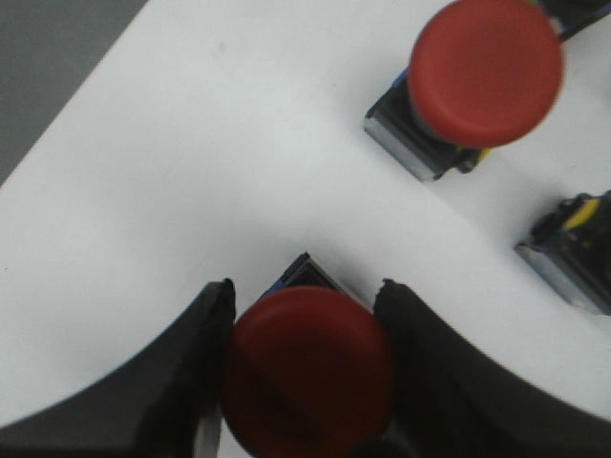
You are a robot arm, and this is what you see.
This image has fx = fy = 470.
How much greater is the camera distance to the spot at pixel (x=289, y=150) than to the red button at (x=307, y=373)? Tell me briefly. 9.1 centimeters behind.
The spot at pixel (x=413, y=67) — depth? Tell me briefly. 12.0 centimeters or so.
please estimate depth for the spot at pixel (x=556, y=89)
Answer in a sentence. I'd estimate 11.9 centimeters.
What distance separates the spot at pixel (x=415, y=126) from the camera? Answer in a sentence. It's roughly 15.6 centimeters from the lens.
